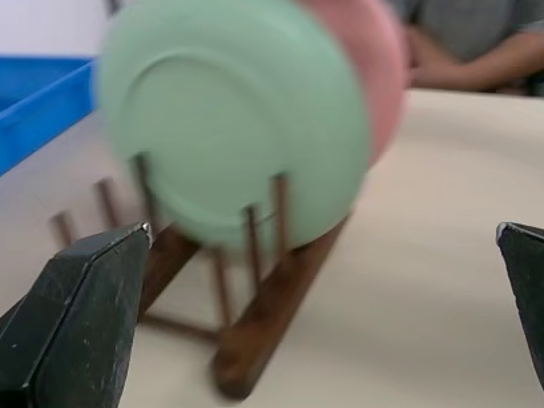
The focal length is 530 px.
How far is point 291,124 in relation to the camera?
286 mm

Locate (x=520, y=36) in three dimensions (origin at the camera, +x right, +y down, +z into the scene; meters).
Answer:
(0.439, -0.296, 0.923)

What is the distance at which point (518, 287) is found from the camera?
0.096 m

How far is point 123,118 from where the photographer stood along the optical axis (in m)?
0.340

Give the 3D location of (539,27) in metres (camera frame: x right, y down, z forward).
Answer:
(0.469, -0.311, 0.916)

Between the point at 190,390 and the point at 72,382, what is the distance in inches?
8.98

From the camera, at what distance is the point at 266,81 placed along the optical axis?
0.279 meters

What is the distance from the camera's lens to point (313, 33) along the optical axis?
260 mm

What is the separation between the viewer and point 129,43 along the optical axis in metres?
0.308

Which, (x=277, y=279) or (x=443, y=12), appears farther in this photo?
(x=443, y=12)

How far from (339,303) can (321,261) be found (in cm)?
3.6

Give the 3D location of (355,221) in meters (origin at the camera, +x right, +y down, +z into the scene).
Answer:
(0.063, 0.013, 0.398)

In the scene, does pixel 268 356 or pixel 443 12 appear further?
pixel 443 12

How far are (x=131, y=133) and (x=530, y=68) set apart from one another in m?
0.817

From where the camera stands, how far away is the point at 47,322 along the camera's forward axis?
6.6 centimetres

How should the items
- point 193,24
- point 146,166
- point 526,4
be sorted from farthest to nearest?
point 526,4 > point 146,166 > point 193,24

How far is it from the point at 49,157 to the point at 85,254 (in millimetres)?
510

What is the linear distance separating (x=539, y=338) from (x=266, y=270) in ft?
0.869

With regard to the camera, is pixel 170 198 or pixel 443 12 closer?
pixel 170 198

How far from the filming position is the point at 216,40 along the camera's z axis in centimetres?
27.9

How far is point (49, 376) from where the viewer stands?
0.062 meters

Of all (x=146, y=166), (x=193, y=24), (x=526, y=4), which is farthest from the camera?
(x=526, y=4)

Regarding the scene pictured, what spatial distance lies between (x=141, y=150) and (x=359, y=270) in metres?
0.164
